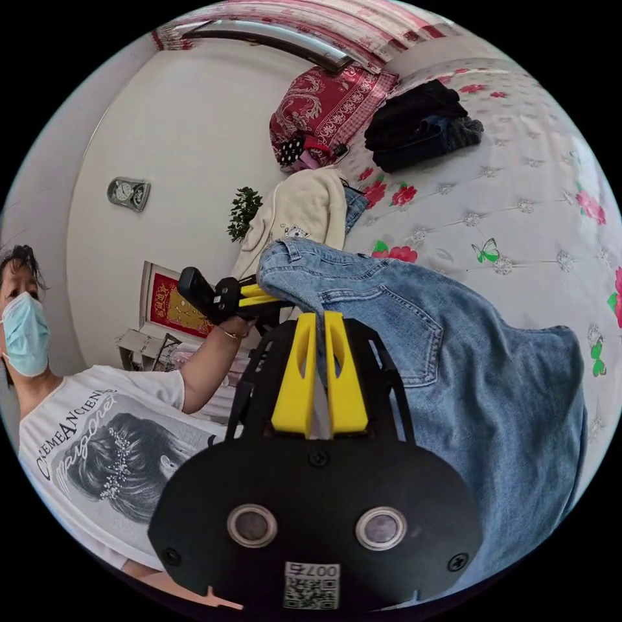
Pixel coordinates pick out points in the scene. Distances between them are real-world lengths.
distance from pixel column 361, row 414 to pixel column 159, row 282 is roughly 256.6 cm
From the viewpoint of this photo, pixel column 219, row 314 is 28.2 cm away.
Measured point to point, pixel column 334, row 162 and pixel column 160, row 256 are 197.5 cm apart.
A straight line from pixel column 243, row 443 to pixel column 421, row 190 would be 63.5 cm long.
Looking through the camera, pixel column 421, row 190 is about 39.8 cm away.
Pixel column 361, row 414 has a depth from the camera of 6.1 cm.
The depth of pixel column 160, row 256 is 152.6 cm.
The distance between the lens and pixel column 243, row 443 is 4.8 cm.
